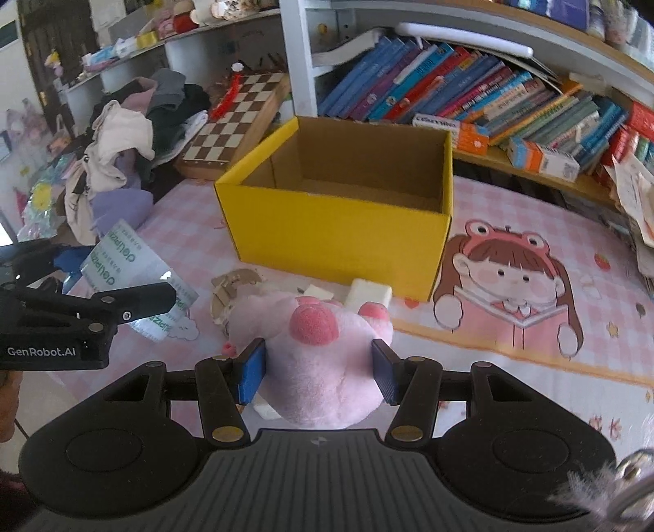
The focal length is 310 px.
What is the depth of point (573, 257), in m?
0.340
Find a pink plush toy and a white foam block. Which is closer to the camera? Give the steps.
Pink plush toy: at (319, 383), depth: about 11.0 cm
White foam block: at (364, 290), depth: about 30.6 cm
Depths: 11.0 < 30.6
Answer: pink plush toy
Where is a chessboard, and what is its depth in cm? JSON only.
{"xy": [221, 143], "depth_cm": 51.3}
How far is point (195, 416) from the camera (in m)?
0.252
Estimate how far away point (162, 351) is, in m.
0.303
